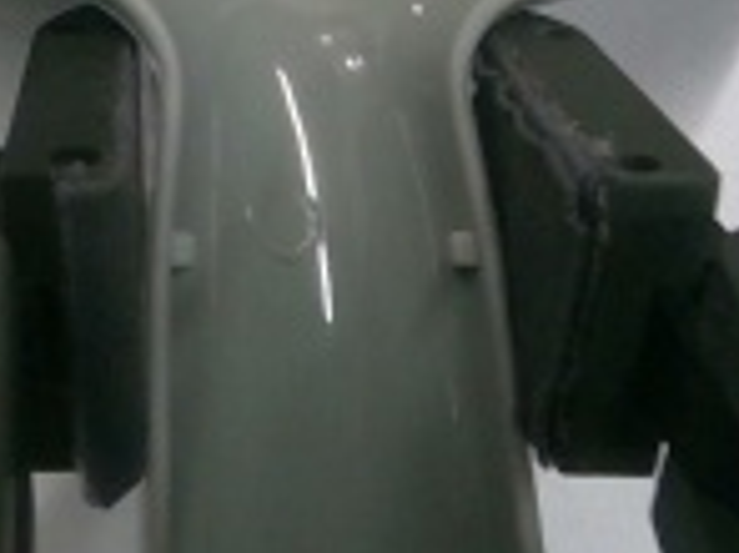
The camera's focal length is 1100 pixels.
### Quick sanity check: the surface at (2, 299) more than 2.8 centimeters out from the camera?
yes

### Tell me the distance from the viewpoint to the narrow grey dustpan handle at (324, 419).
8.7 centimeters

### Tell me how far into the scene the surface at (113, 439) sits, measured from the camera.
8.3 centimeters

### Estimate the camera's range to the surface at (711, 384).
7.6 centimeters

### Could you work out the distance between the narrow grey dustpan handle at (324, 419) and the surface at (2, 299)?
2.9 centimeters

